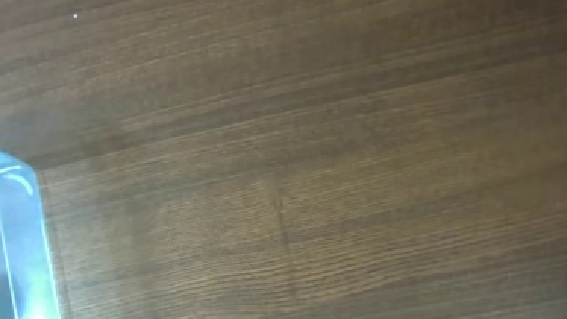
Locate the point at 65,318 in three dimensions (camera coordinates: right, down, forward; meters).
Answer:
(-0.164, 0.119, 0.356)

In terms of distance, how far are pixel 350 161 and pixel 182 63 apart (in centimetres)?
15.7

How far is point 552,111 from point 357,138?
5.64 inches

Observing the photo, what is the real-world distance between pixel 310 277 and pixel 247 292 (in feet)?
0.152

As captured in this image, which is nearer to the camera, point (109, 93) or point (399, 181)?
point (399, 181)

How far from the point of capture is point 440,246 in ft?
1.151

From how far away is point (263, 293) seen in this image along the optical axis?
0.351 meters

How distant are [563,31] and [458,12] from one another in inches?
3.06

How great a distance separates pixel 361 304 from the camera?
0.345 m

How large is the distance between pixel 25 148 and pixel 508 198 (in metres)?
0.375

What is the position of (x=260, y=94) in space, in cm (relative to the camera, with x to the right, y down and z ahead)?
(-1.9, -5.0, 38.8)

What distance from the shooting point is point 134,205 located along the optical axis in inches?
14.71

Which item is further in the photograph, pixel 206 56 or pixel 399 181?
pixel 206 56

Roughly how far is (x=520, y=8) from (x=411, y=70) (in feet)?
0.320

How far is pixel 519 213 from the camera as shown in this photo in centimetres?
35.3

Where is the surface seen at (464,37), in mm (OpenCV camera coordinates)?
(139, -93, 388)

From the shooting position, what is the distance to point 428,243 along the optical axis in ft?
1.154

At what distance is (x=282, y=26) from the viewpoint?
1.316 feet

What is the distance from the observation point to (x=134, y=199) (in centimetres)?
37.5

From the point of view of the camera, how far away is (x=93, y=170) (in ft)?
1.256

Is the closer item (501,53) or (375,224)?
(375,224)
